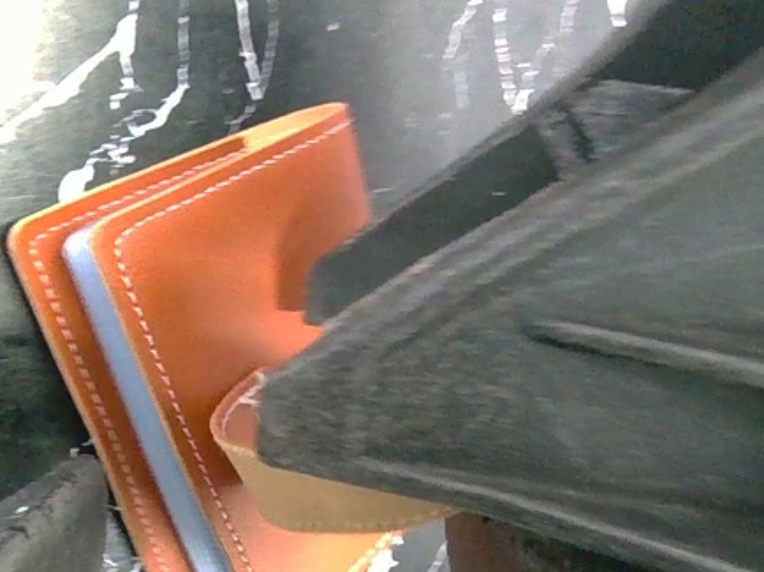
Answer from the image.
the card holder at pixel column 206, row 233 side-to-side offset from the fingertips: left by 12 mm
remaining stroke from the fingertips to the card holder at pixel column 206, row 233: 34 mm
